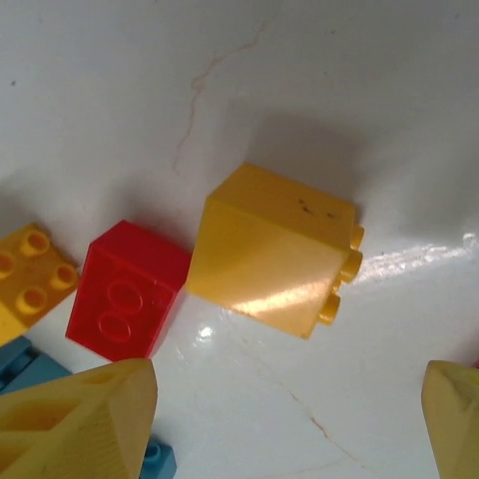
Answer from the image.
Is a leftward sweep from the image centre the one that risks meeting the red block at pixel (128, 304)?
[1] yes
[2] no
=> [1] yes
If a tag for the gripper must sit beside it facing the red block at pixel (128, 304), should it go on the gripper's left or right side?
[1] left
[2] right
=> [1] left
